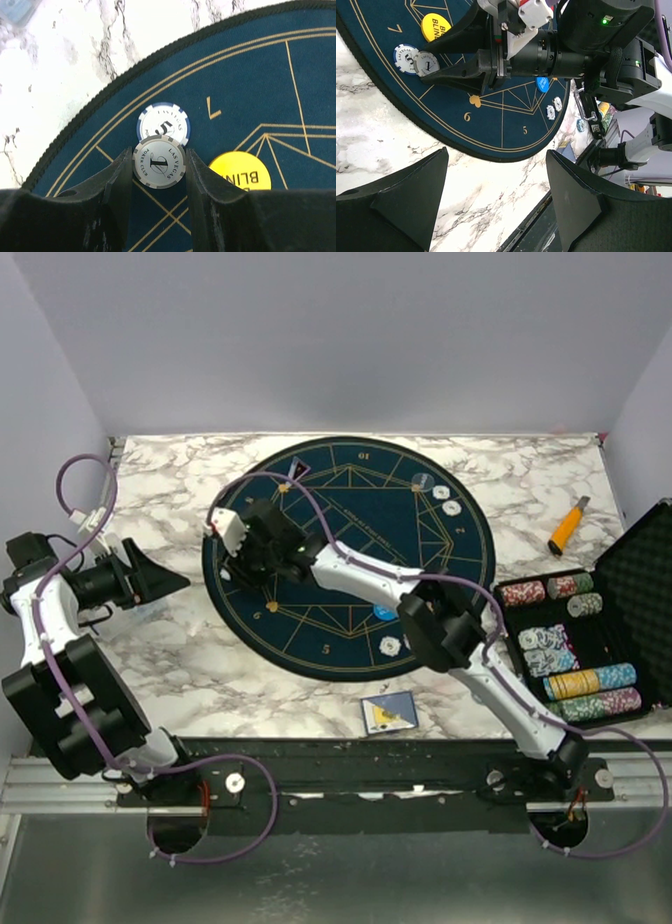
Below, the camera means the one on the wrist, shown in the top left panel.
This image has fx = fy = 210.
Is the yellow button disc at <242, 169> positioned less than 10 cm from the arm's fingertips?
Yep
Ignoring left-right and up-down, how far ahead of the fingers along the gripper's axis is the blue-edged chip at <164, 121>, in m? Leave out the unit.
0.021
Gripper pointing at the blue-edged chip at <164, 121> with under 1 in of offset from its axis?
Yep
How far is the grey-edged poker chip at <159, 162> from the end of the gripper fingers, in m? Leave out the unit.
0.006
